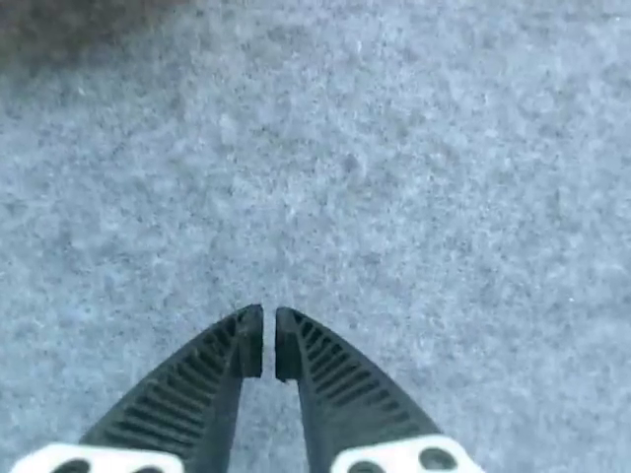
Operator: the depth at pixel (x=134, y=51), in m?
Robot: 0.157
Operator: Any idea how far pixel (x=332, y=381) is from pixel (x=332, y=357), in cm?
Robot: 0.8
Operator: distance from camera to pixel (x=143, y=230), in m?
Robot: 0.147
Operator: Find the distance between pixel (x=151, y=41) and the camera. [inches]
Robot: 6.2
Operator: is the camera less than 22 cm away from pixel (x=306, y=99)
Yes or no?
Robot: Yes
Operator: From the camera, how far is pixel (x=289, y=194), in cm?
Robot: 14.5
